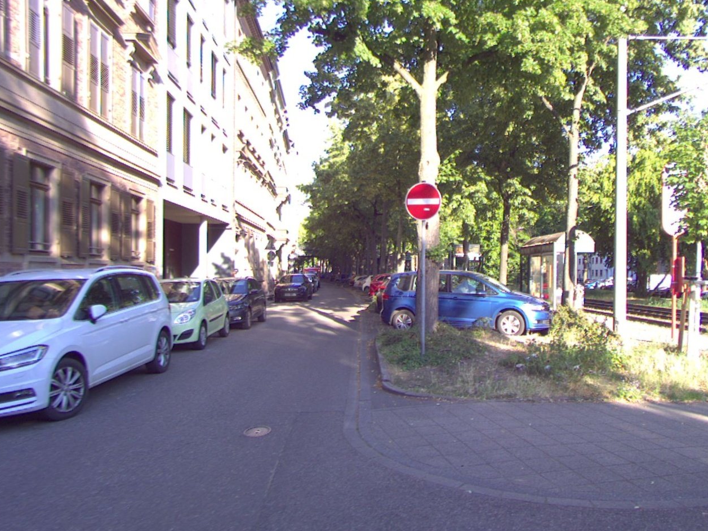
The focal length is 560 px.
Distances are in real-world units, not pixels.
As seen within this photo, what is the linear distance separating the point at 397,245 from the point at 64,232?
13.2 m

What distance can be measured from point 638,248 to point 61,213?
30640 millimetres

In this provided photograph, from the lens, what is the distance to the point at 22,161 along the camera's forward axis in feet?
39.9

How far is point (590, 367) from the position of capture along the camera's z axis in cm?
703

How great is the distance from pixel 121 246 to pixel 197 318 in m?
6.97

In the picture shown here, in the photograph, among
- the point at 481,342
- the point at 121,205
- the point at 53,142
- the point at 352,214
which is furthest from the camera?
the point at 352,214

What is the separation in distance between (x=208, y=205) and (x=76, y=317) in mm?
20738

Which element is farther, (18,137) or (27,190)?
(27,190)

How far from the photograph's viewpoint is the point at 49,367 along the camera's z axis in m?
5.94

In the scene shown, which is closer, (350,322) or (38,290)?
(38,290)

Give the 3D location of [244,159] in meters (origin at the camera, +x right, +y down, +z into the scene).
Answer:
(-6.76, -6.35, 35.45)

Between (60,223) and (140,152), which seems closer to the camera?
(60,223)

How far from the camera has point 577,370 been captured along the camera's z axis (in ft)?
24.3

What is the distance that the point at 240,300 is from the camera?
51.9 ft

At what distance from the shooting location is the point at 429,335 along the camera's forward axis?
393 inches

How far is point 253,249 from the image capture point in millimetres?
38788

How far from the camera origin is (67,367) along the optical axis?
6.31m

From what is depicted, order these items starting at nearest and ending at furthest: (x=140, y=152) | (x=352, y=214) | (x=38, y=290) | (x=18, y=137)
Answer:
(x=38, y=290) → (x=18, y=137) → (x=140, y=152) → (x=352, y=214)

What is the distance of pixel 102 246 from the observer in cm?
1618

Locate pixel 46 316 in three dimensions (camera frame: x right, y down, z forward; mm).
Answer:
(-3449, 551, 6462)

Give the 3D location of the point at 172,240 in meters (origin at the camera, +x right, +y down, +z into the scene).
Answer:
(-9.39, -1.25, 29.62)

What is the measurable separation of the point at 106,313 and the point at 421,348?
16.2 ft

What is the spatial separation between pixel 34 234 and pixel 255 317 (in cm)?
809
